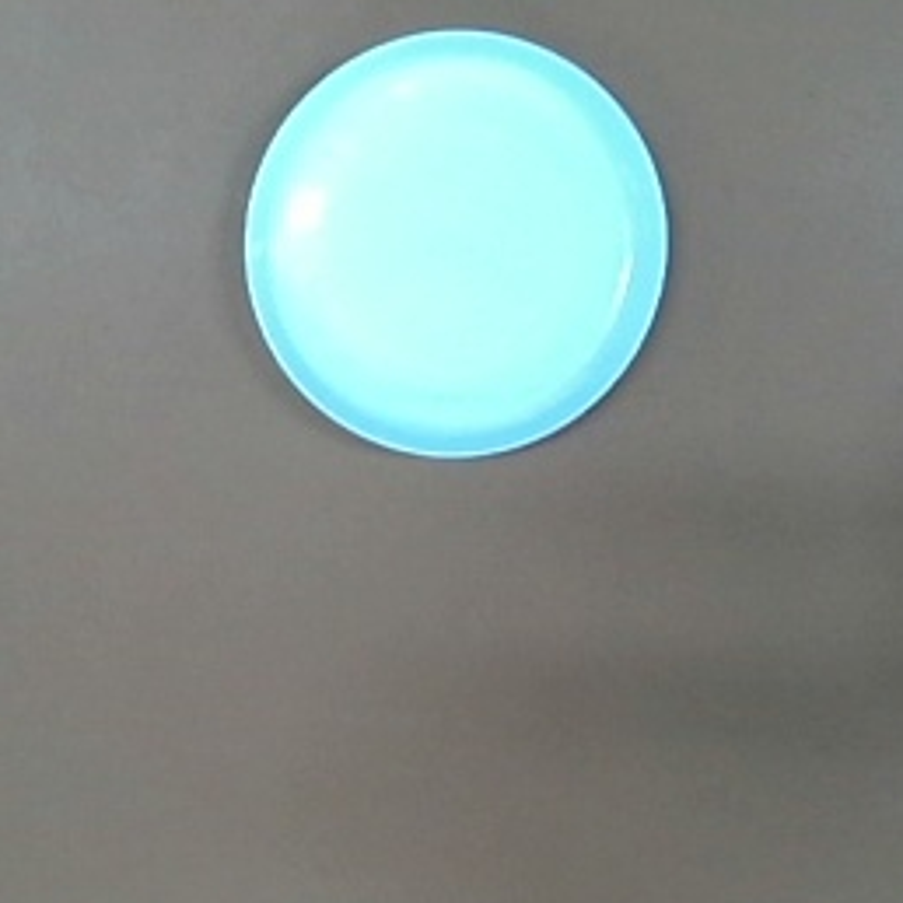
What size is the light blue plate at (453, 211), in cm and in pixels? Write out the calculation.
Physical size ≈ 18.6 cm
Edge pixels: (456, 33), (456, 456)
Size in the image = 456 − 33 = 423 px
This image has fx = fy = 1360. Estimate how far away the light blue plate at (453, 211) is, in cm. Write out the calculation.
Depth = focal length × physical size ÷ size in the image = 1360 × 18.6 ÷ 423 = 59.8 cm
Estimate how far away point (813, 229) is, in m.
0.61
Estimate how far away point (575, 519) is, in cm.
63.3
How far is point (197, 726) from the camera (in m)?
0.65
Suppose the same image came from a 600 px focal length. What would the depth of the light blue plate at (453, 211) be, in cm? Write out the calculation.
Depth = focal length × physical size ÷ size in the image = 600 × 18.6 ÷ 423 = 26.4 cm
